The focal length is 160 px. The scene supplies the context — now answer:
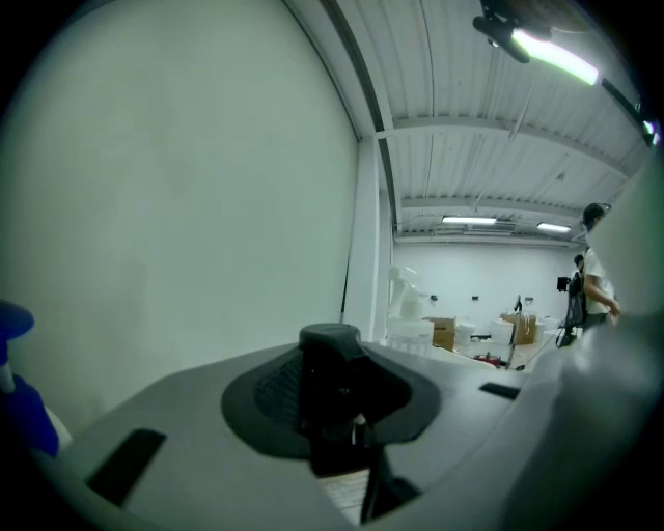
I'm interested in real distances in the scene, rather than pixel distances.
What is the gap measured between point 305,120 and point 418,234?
4155mm

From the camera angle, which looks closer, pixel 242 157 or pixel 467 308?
pixel 242 157

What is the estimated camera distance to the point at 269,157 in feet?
1.304

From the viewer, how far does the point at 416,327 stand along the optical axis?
162 millimetres

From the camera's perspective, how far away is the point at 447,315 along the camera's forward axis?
3.311 m

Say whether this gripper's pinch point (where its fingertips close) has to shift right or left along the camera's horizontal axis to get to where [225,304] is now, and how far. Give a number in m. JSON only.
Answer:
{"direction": "left", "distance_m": 0.246}

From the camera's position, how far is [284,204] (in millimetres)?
487

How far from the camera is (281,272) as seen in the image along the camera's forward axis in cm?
49.6

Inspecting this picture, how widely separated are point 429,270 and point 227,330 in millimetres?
4413

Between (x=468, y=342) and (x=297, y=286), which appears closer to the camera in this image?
(x=297, y=286)

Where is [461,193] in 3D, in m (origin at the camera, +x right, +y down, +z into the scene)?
(2.412, -1.336, 2.231)

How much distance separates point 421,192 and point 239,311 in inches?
127.25

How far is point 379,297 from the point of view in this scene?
1.971 metres

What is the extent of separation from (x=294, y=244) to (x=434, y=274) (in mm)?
4204

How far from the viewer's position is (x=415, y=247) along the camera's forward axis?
3947 millimetres

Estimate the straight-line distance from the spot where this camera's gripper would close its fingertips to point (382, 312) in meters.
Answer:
2.008

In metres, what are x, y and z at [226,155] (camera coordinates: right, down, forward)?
(-0.238, -0.256, 0.277)

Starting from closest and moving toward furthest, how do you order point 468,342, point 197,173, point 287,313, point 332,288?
point 197,173, point 287,313, point 332,288, point 468,342

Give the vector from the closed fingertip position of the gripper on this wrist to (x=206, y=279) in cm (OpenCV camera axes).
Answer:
(-26.0, -2.5, 16.1)

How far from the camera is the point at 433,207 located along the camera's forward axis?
2579 millimetres

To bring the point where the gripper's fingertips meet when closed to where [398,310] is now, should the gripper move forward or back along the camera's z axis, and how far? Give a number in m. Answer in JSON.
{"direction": "forward", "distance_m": 0.060}

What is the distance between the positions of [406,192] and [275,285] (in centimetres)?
298.9

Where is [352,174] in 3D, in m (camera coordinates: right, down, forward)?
(0.183, -0.759, 1.188)

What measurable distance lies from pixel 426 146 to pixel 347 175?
1534 mm

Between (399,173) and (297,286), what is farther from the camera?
(399,173)

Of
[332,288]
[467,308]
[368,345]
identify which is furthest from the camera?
[467,308]

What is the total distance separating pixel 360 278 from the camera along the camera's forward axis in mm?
1113
